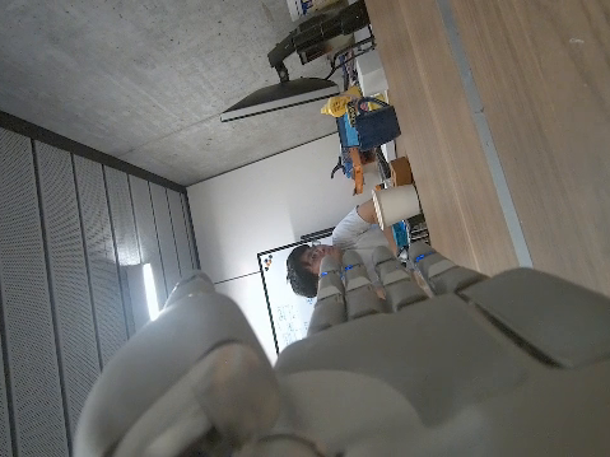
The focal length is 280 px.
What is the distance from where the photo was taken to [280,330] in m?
2.006

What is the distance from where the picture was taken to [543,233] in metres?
0.205

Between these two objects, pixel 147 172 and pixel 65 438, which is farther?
pixel 147 172

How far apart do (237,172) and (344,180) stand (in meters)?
0.952

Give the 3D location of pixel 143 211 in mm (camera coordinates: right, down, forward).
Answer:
(-1166, -107, 1970)

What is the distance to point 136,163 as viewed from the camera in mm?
1986

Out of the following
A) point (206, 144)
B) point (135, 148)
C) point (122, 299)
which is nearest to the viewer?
point (122, 299)

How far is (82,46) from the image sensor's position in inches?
43.17

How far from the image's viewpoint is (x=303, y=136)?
92.40 inches

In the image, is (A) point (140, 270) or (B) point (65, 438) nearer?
(B) point (65, 438)

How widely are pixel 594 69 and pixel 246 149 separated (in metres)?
2.283

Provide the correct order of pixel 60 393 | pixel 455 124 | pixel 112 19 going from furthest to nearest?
1. pixel 60 393
2. pixel 112 19
3. pixel 455 124

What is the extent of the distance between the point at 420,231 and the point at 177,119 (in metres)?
1.546

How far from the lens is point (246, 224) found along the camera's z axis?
2430 millimetres

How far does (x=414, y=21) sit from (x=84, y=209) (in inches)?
71.50

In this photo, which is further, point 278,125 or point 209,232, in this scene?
point 209,232

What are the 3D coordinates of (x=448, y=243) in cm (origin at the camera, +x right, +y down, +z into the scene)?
(20.3, 2.1, 41.4)

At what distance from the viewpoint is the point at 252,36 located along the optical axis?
1.310 m

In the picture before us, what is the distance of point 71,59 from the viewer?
1.132 metres

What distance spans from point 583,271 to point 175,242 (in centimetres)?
239.3

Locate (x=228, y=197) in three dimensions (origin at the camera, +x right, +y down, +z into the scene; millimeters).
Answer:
(-693, -247, 2508)

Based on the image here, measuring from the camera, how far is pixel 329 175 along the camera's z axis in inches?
93.12

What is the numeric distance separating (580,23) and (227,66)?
1527 mm
